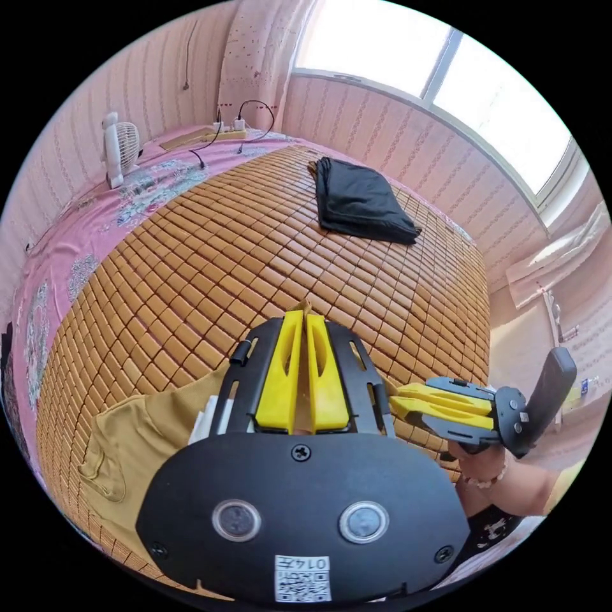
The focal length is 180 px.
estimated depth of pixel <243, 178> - 39.8 cm
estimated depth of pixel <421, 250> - 39.9 cm
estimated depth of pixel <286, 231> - 33.2 cm
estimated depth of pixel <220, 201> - 34.0 cm
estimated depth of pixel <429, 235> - 44.2 cm
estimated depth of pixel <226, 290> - 26.4 cm
